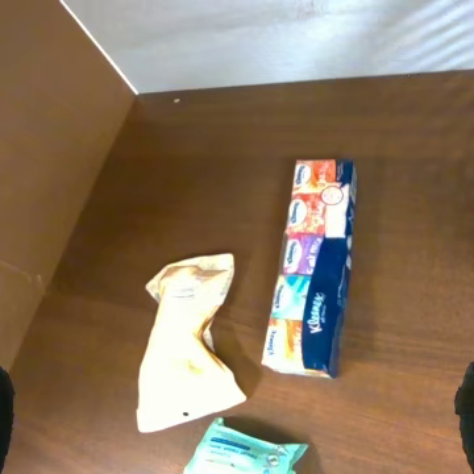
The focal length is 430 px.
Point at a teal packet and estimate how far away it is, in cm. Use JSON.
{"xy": [232, 453], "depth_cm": 45.1}
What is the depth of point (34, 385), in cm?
64.1
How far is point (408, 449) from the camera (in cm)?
42.7
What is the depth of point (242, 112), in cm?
72.4
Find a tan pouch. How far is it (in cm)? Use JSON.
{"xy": [188, 389], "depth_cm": 51.9}
